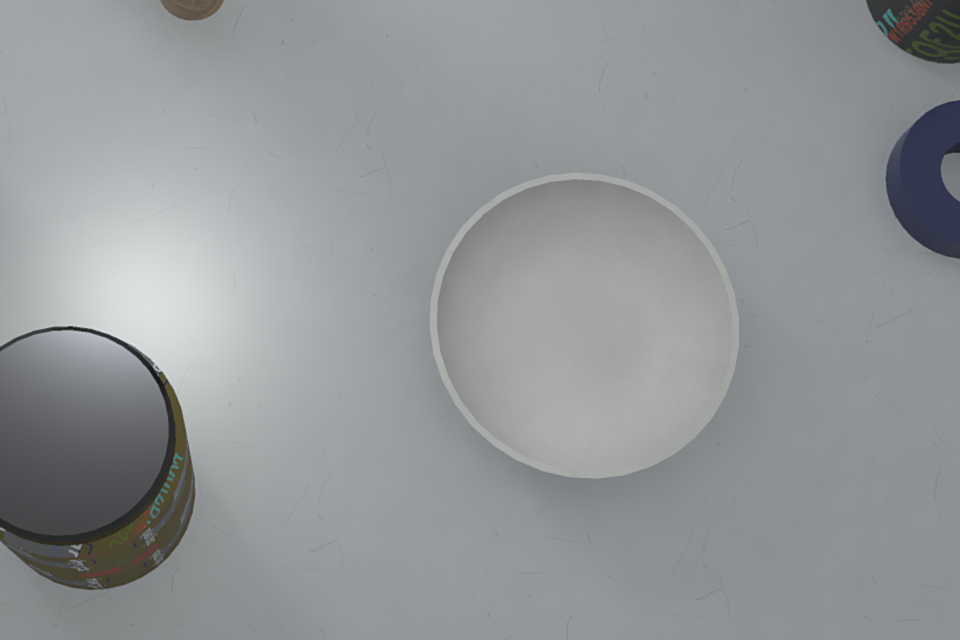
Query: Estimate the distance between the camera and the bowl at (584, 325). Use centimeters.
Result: about 80.6 cm
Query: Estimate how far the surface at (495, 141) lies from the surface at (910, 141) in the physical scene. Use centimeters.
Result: about 18.9 cm
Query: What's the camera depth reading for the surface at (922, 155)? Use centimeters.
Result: about 82.9 cm
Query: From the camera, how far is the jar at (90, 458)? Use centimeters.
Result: about 62.2 cm
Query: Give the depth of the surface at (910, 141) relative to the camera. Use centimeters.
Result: about 83.0 cm
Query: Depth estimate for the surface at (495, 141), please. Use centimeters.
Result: about 82.6 cm
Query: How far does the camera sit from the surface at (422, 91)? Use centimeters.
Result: about 82.7 cm
